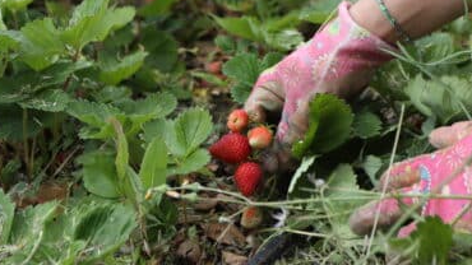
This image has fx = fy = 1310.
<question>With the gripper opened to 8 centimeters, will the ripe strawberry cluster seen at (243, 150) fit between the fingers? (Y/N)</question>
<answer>Y</answer>
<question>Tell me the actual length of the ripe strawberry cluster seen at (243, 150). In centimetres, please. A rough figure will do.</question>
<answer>7 centimeters</answer>
